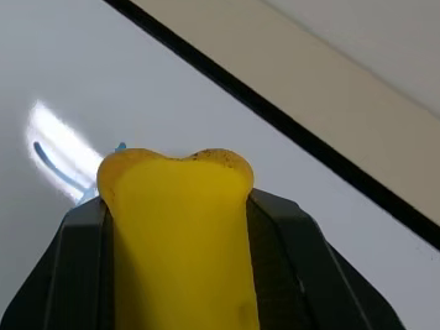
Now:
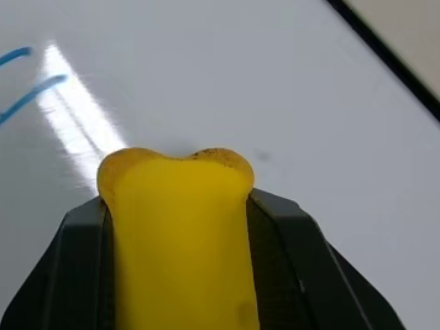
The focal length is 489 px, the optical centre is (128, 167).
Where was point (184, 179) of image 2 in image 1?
moved
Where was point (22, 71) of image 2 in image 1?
out of view
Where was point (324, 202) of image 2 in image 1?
hidden
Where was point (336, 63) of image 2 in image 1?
[209, 119]
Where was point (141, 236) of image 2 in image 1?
moved
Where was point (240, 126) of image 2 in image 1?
hidden
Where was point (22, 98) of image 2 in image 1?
out of view
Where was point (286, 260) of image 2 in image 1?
on the gripper
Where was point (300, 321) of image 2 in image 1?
on the gripper
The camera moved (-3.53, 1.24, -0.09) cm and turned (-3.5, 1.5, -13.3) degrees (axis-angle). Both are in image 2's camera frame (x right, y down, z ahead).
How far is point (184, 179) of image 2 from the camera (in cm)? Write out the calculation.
Same point in image 1: it moved, so can't triangulate
Estimated depth ≈ 9.6 cm
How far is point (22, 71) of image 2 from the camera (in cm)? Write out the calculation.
Same point in image 1: out of view, so can't triangulate
Estimated depth ≈ 13.5 cm
